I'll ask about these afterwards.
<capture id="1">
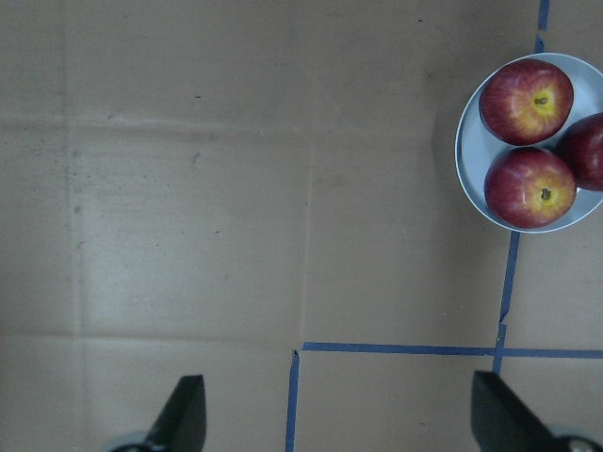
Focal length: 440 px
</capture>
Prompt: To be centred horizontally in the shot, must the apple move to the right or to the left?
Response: Left.

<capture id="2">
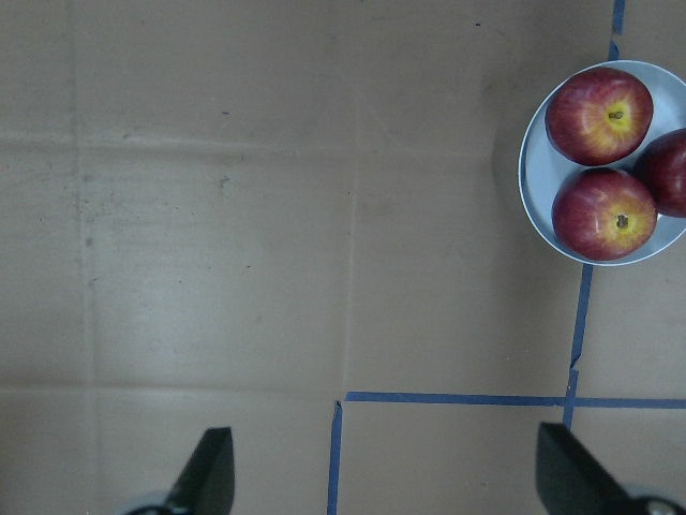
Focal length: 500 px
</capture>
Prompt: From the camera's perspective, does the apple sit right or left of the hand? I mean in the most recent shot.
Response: Right.

